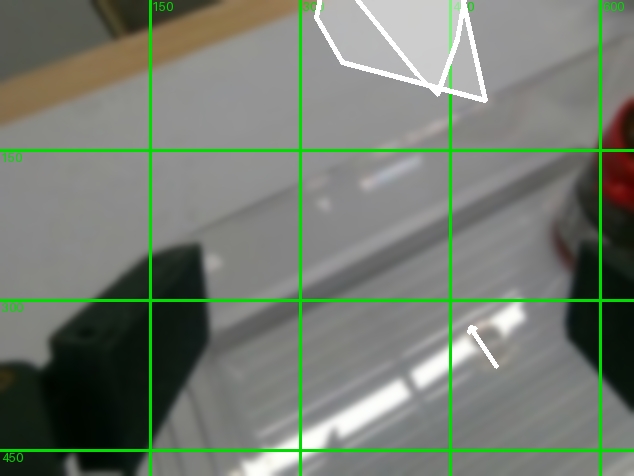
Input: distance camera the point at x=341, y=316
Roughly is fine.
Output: 22 cm
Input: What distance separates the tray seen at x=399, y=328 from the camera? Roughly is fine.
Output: 21 cm
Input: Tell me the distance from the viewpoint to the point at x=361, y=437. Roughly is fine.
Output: 19 cm
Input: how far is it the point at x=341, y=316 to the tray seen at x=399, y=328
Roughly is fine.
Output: 3 cm
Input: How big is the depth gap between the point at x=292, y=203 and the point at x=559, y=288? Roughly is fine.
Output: 5 cm
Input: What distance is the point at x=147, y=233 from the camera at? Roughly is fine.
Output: 27 cm
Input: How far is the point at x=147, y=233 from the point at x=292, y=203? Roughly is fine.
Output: 9 cm
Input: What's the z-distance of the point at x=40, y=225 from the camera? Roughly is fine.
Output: 29 cm
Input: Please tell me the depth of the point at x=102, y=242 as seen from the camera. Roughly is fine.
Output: 27 cm
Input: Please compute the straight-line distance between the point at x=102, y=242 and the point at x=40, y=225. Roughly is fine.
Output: 5 cm
